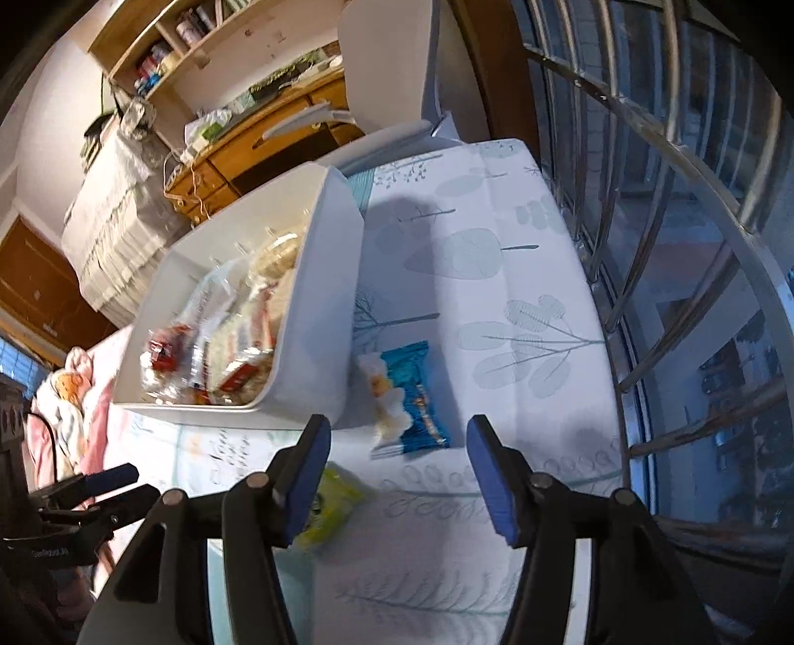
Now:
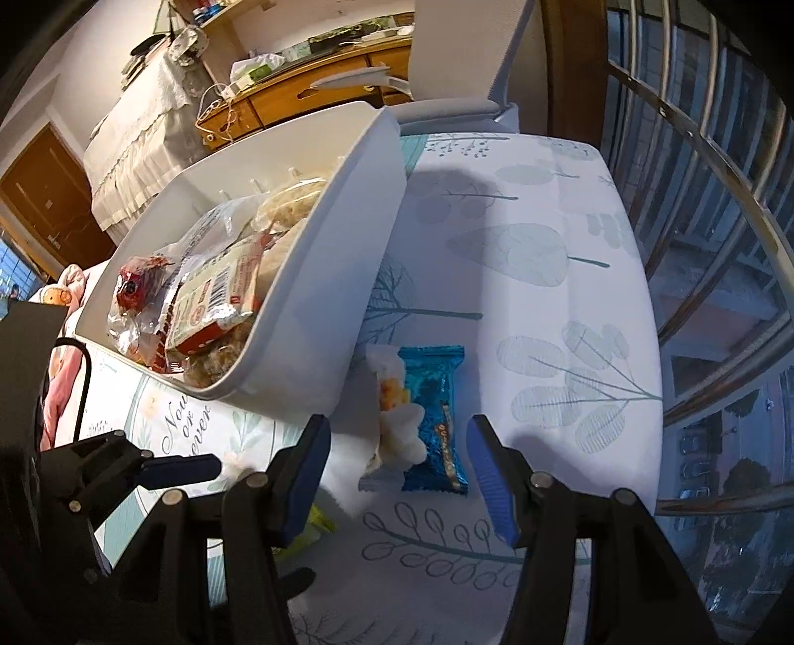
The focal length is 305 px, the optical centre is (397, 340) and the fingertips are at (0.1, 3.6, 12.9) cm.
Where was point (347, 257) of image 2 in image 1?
[327, 296]
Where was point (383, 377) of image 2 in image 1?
[372, 375]
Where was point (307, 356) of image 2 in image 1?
[317, 374]
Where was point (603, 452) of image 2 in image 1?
[555, 394]
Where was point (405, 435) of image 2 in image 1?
[394, 411]
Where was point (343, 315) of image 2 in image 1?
[337, 339]
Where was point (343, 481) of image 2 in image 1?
[360, 459]
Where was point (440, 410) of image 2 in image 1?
[416, 388]
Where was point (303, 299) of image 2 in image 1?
[305, 333]
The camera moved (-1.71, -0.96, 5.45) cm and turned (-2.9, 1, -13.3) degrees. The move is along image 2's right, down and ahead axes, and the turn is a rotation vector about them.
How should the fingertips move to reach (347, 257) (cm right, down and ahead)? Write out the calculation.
In image 1: (327, 296)
Lens distortion: small
Corrected for the turn = (327, 296) rotated by (2.9, -1, 13.3) degrees = (335, 264)
Parallax in x = 335 − 347 = -12 px
Pixels from centre = 335 − 397 = -62 px
Depth = (focal length × move right − pixels from centre × move ahead) ÷ parallax = (305 × (-1.71) − (-62) × 5.45) ÷ (-12) = (-521.55 − (-337.9)) ÷ (-12) = -183.65 ÷ (-12) = 15.3 cm
Right of the camera ≈ -2.6 cm
Down from the camera ≈ -4.4 cm
From the fingertips = (right, down, depth) − fingertips = (-2.6, -4.4, 15.3) − (0.1, 3.6, 12.9) = (-2.7, -8.0, 2.4) cm
Between the fingers? no
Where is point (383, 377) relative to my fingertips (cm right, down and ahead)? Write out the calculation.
In image 1: (372, 375)
Lens distortion: small
Corrected for the turn = (372, 375) rotated by (2.9, -1, 13.3) degrees = (361, 352)
Parallax in y = 352 − 377 = -25 px
Pixels from centre = 352 − 340 = 12 px
Depth = (focal length × move down − pixels from centre × move ahead) ÷ parallax = (305 × (-0.96) − 12 × 5.45) ÷ (-25) = (-292.8 − 65.4) ÷ (-25) = -358.2 ÷ (-25) = 14.3 cm
Right of the camera = (x − centre x) × depth ÷ focal length = (383 − 397) × 14.3 ÷ 305 = -0.7 cm
Down from the camera = (y − centre y) × depth ÷ focal length = (377 − 340) × 14.3 ÷ 305 = 1.7 cm
From the fingertips = (right, down, depth) − fingertips = (-0.7, 1.7, 14.3) − (0.1, 3.6, 12.9) = (-0.8, -1.9, 1.4) cm
Between the fingers? no
